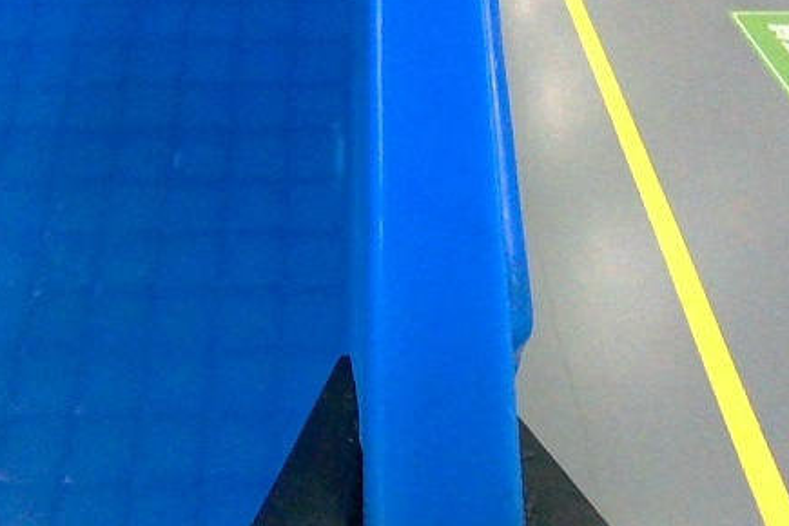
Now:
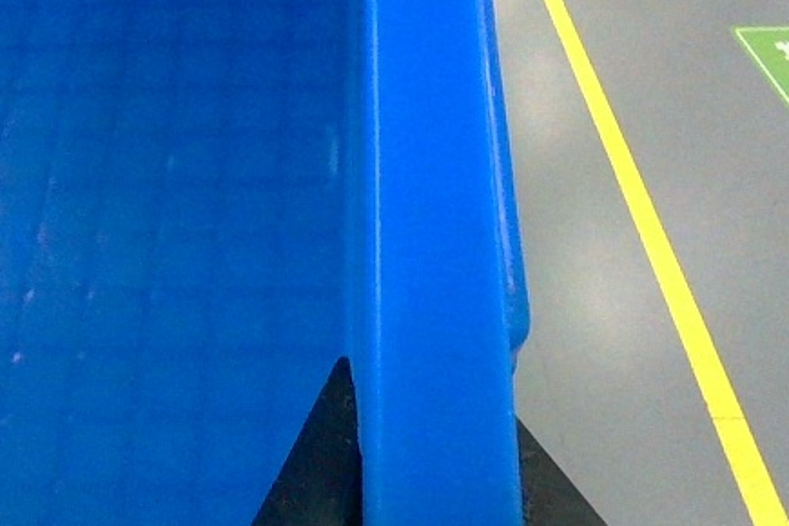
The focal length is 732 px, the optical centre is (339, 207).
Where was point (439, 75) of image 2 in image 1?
moved
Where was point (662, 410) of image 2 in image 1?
[650, 318]
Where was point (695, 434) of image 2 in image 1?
[678, 337]
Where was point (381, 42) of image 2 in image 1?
moved
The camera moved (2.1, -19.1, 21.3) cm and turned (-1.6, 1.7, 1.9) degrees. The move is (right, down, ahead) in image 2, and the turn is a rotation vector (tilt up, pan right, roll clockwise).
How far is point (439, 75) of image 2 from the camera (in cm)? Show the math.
In image 1: it moved, so can't triangulate
Estimated depth: about 9.0 cm
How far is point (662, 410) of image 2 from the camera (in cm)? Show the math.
In image 1: (650, 318)
Lens distortion: small
Corrected for the turn = (650, 318) rotated by (1.6, -1.7, -1.9) degrees = (627, 286)
Disparity in y = 286 - 410 = -124 px
Pixels from centre = 286 - 207 = 79 px
Depth = (focal length * move down - pixels from centre * move ahead) / disparity = (732 * (-19.1) - 79 * 21.3) / (-124) = (-13981.2 - 1682.7) / (-124) = -15663.9 / (-124) = 126.3 cm
